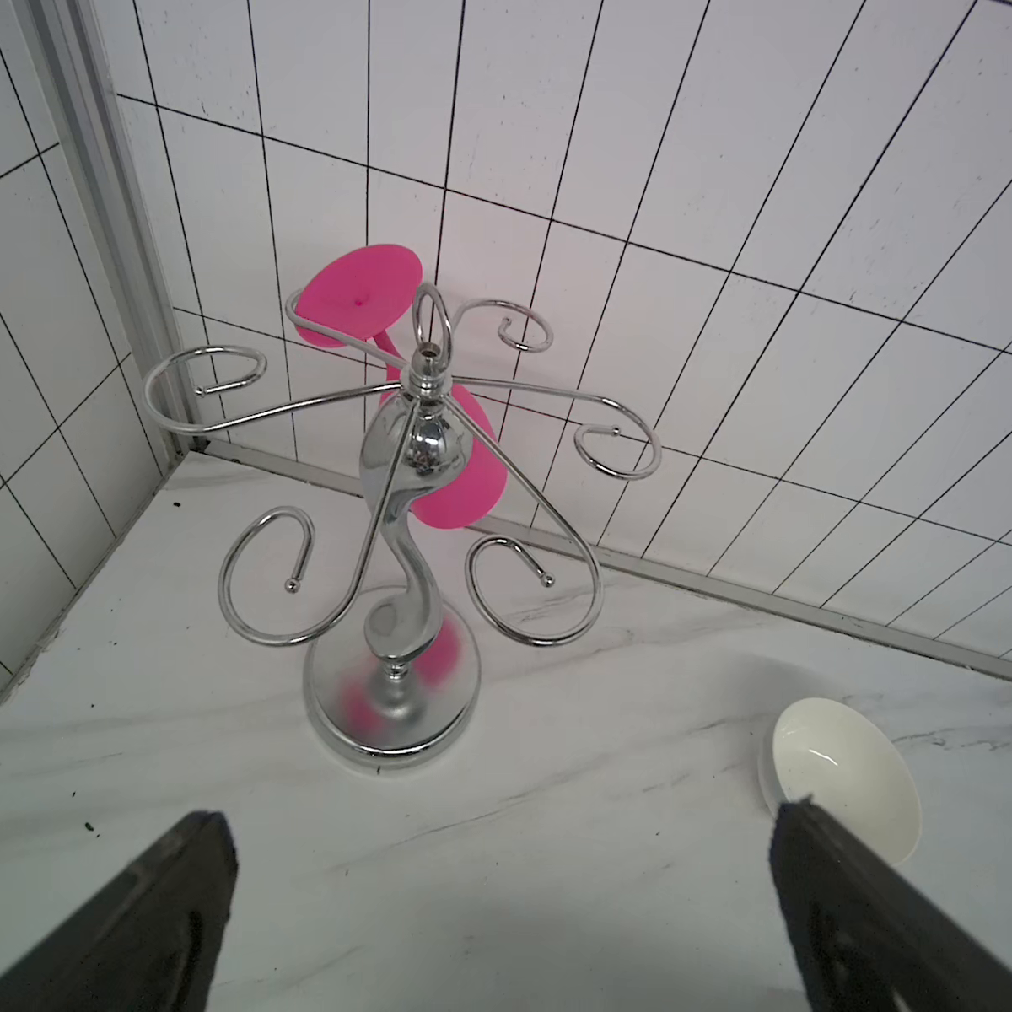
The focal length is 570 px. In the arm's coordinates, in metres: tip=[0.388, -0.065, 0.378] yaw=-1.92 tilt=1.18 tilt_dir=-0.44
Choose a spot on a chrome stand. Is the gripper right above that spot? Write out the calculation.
Chrome stand: pixel (376, 701)
Spot straight below the gripper: (366, 974)
Error right in the image ≈ -0.012 m
Error up in the image ≈ 0.161 m
Image right, in the arm's axes = (cos(yaw), sin(yaw)) = (cos(-1.92), sin(-1.92)) = (-0.342, -0.940)
Image up, in the arm's axes = (-sin(yaw), cos(yaw)) = (0.940, -0.342)
Move = error right × image right + error up × image up = -0.012 × (-0.342, -0.940) + 0.161 × (0.940, -0.342) = (0.155, -0.044) m
Goal = tip + move = (0.388, -0.065) + (0.155, -0.044) = (0.543, -0.109) m
Length of the move = √(0.155² + (-0.044)²) = 0.161 m
Lined up (within 0.02 m)? 0.161 ≥ 0.02, so no
